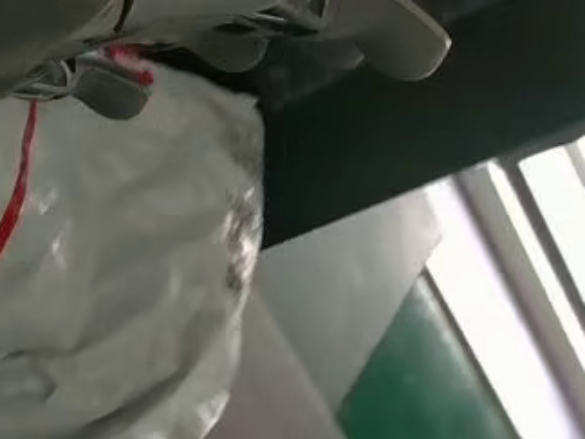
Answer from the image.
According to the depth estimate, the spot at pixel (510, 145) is 0.272 m from the camera.
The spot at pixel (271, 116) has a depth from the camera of 0.305 m.
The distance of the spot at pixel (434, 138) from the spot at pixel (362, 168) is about 0.031 m.
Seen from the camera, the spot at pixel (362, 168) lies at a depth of 0.298 m.
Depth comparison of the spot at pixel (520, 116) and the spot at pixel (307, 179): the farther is the spot at pixel (307, 179).
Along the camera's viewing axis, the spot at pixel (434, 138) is 0.282 m out.
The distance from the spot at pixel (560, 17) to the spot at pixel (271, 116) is 0.109 m.
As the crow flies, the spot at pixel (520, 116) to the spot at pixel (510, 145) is 0.011 m.
